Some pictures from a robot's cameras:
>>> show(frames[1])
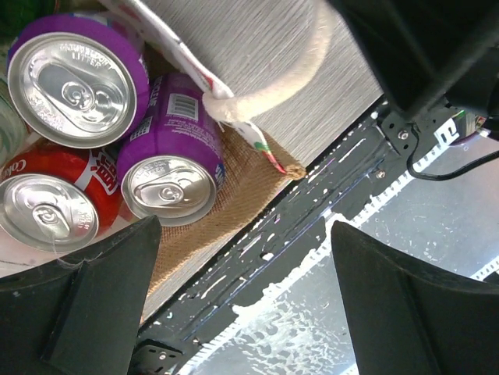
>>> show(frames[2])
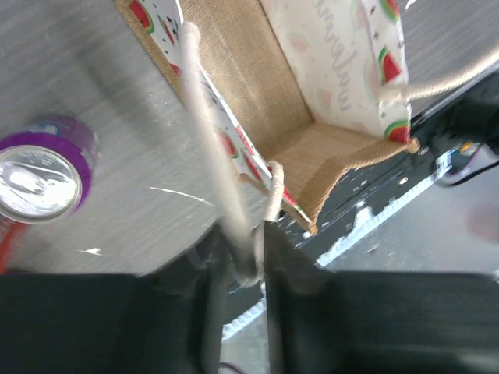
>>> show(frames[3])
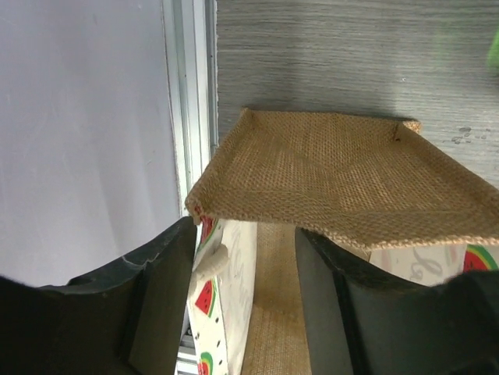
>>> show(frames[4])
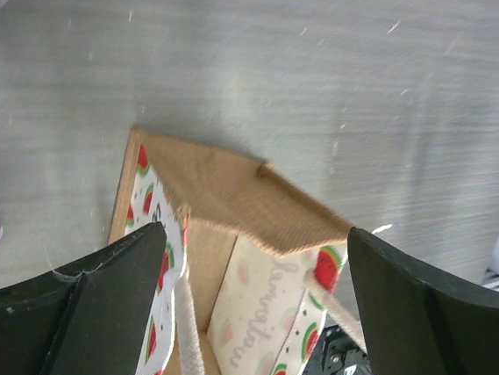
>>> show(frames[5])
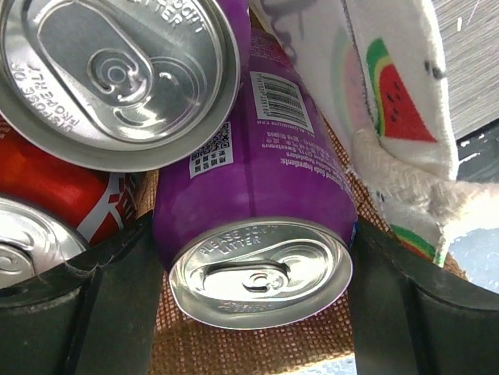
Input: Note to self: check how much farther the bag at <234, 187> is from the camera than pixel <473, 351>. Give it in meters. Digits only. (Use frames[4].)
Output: 0.256
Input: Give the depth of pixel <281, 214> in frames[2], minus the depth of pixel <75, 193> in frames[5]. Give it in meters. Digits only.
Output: 0.309
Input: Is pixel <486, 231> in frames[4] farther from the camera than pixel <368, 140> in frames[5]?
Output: Yep
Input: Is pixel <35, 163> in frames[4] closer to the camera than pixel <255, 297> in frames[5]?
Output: Nope
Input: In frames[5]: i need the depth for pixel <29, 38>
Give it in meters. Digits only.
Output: 0.075
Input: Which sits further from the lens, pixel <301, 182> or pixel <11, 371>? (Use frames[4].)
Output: pixel <301, 182>
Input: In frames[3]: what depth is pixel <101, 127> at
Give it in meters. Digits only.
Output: 0.208
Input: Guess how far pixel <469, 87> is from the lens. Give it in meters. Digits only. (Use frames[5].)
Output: 0.254
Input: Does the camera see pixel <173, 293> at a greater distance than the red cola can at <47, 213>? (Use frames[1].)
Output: Yep
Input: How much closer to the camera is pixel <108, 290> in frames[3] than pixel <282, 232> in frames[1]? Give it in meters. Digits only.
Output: 0.326
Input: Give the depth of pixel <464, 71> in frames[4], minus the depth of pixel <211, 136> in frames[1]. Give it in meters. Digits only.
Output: 0.224
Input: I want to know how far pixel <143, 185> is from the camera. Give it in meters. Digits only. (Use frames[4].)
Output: 0.289
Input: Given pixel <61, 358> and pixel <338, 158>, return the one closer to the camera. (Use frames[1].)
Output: pixel <61, 358>
